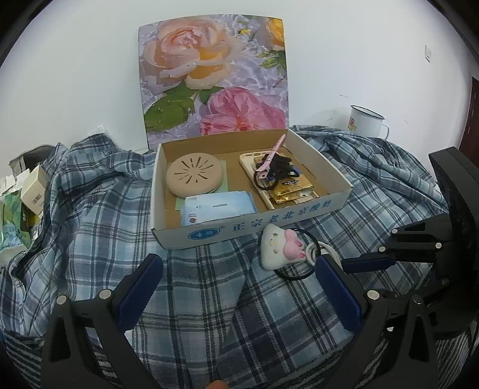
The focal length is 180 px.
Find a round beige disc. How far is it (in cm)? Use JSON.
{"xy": [197, 173], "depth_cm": 23.7}
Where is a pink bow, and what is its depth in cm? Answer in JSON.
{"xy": [293, 251], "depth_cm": 16.0}
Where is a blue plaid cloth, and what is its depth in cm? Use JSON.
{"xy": [218, 315], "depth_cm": 12.7}
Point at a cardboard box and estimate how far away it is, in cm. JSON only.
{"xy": [325, 173], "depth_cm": 25.3}
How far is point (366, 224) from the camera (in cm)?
20.7
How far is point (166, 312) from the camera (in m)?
0.134
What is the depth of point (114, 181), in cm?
25.0
